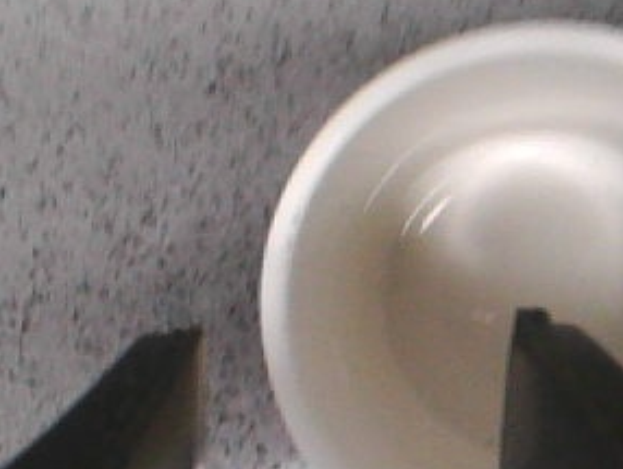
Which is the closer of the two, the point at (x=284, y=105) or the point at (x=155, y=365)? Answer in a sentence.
It looks like the point at (x=155, y=365) is nearer.
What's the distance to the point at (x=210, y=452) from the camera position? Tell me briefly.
About 27.2 cm.
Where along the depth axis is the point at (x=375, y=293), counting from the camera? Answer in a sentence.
Its depth is about 25.4 cm.
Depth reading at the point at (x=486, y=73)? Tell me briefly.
Looks like 18.8 cm.
